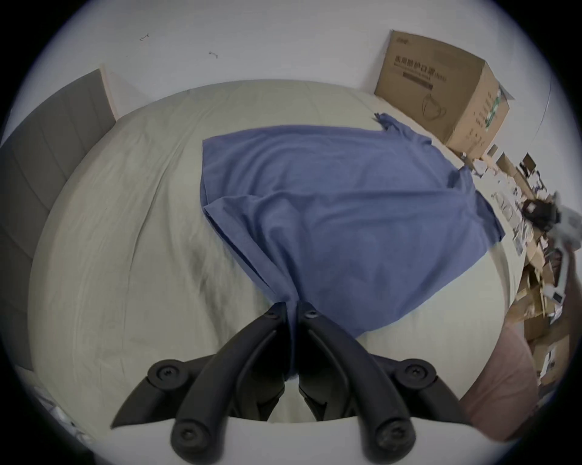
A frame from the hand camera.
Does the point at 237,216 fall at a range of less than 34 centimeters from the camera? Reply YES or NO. YES
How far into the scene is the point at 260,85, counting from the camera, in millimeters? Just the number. 524
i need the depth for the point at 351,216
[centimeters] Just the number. 19.3
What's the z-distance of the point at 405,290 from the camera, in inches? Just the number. 6.1
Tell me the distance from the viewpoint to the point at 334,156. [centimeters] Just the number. 25.1
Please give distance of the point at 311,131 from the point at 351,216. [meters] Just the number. 0.204
